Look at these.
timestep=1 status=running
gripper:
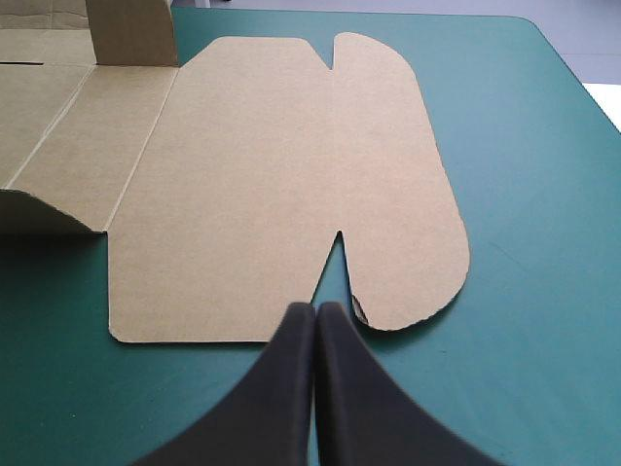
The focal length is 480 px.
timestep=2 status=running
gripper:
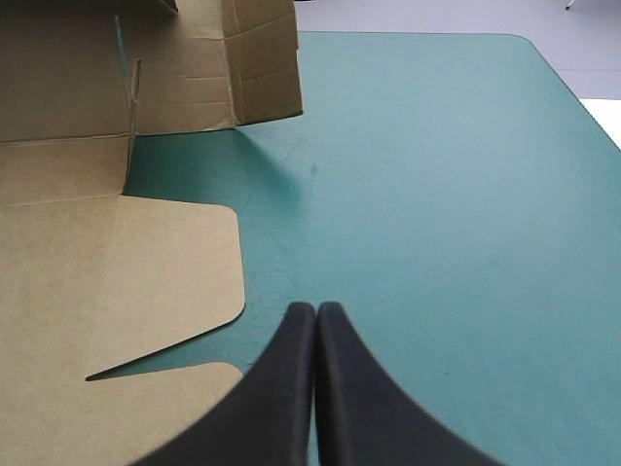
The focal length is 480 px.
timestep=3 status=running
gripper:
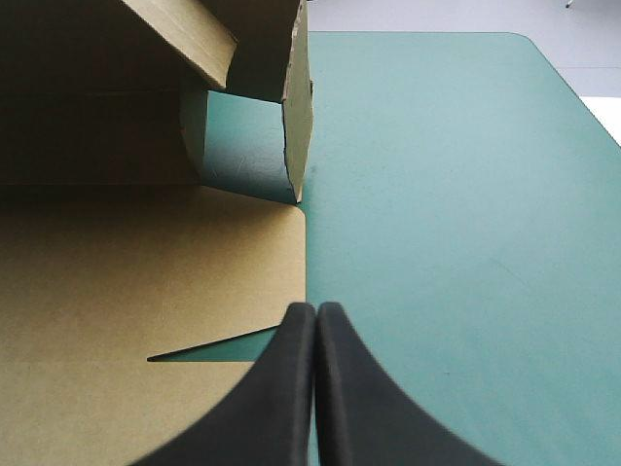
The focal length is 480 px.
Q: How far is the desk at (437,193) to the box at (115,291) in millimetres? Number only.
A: 276
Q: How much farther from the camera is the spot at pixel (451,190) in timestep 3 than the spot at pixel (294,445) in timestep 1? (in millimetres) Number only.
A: 371
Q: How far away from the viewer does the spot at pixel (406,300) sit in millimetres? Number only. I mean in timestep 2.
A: 344
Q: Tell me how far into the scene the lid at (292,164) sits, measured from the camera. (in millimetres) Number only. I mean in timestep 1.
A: 436
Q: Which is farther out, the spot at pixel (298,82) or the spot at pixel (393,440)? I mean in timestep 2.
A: spot at pixel (298,82)
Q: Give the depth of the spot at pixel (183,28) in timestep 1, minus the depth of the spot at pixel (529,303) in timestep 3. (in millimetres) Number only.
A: 292
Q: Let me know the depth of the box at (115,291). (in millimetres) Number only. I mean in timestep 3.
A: 340
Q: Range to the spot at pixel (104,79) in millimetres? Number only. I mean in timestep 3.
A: 437
